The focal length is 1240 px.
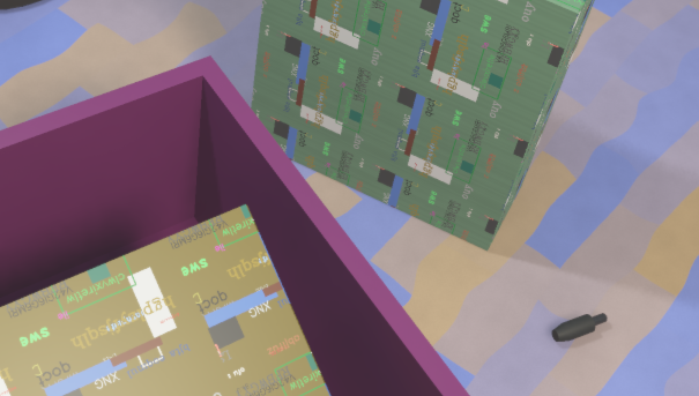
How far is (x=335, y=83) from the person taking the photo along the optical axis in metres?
0.688

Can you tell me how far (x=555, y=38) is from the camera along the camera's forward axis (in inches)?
23.53

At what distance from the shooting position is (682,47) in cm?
86.3

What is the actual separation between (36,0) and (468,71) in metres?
0.313

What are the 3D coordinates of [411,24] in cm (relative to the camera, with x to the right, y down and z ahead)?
(3.2, -8.8, 63.3)

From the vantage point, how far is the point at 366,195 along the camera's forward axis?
0.744 metres

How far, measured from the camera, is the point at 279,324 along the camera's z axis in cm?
54.3

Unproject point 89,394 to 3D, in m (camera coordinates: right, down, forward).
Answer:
(-0.106, 0.080, 0.506)

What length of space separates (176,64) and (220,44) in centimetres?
3.4

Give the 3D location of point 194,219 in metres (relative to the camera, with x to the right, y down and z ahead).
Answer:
(-0.089, 0.013, 0.712)

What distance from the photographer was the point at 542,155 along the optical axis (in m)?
0.783

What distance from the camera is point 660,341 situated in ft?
2.319

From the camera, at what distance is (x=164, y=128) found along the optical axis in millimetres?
636

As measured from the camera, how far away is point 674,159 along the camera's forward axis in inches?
31.35
